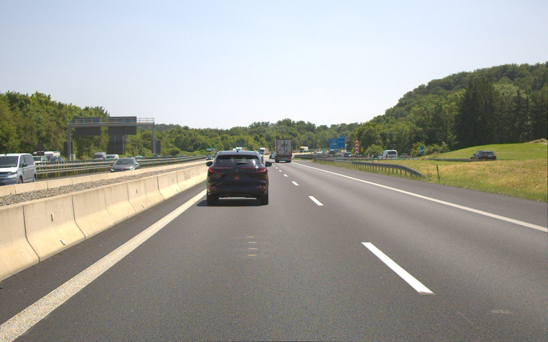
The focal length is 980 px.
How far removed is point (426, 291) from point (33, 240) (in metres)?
5.61

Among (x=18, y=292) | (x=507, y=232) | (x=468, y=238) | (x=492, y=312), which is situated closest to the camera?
(x=492, y=312)

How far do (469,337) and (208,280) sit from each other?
442 cm

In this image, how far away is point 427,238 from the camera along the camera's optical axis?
17.3 meters

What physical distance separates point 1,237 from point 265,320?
443 cm

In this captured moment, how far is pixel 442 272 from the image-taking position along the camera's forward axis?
12423 mm

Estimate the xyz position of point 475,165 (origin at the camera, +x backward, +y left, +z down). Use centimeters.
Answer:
(-6600, -1374, -13)

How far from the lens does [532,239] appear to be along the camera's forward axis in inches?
674

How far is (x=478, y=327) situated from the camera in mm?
8620

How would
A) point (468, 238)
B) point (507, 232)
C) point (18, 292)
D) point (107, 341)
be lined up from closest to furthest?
point (107, 341), point (18, 292), point (468, 238), point (507, 232)

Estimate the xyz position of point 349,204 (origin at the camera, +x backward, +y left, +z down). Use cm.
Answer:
(-2802, -221, 106)

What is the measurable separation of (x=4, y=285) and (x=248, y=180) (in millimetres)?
15770

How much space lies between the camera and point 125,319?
8836mm

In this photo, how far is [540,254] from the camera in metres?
14.7

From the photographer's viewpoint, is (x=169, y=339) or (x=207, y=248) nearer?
(x=169, y=339)

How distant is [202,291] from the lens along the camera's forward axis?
418 inches

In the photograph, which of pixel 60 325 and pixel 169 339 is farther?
pixel 60 325

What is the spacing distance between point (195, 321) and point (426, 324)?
2.08m

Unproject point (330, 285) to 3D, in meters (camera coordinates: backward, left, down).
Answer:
(-11.16, -0.66, 1.34)

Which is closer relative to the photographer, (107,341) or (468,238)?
(107,341)

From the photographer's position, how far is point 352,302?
9.98m

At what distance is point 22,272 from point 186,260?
8.04 feet

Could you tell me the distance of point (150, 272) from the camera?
41.0 feet
